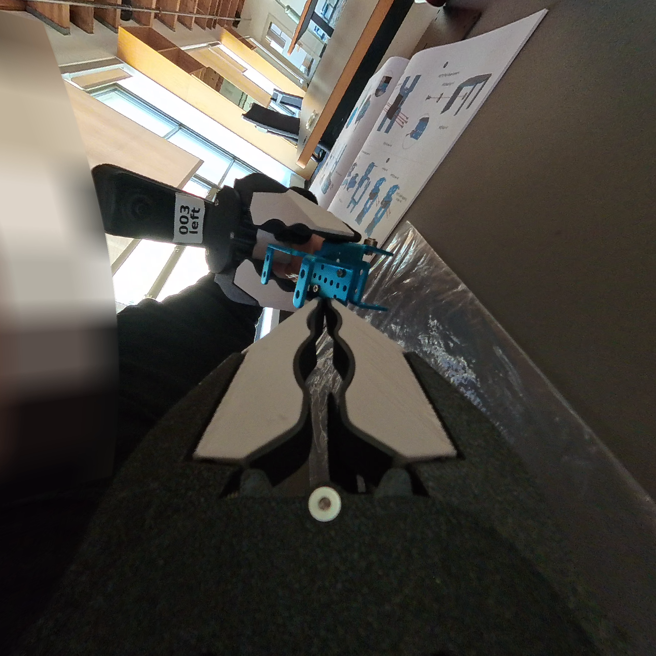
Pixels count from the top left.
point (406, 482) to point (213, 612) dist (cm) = 4
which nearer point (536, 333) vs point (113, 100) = point (536, 333)
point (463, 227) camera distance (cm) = 17
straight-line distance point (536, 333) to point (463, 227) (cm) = 9
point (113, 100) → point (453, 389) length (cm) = 505
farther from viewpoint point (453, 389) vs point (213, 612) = point (453, 389)
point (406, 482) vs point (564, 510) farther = point (564, 510)
